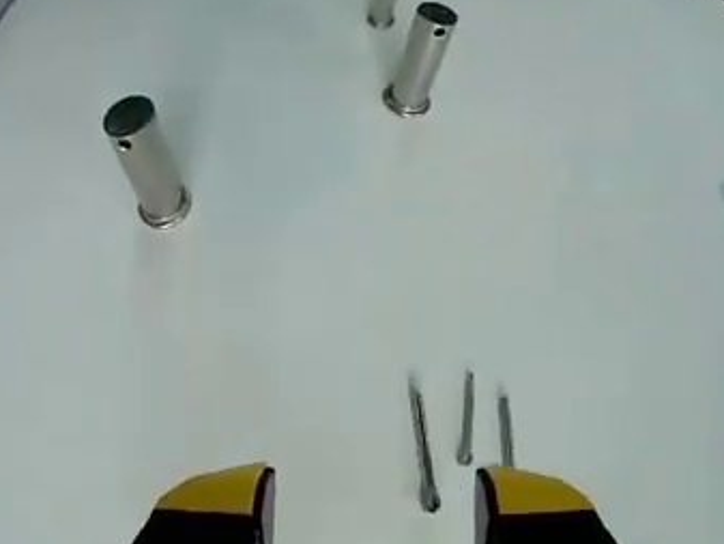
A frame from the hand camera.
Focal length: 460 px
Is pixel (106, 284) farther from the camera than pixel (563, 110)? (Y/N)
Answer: N
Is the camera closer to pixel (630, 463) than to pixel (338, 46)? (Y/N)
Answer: Y
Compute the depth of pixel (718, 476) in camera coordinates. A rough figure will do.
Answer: Pixel (718, 476) sits about 19cm away.
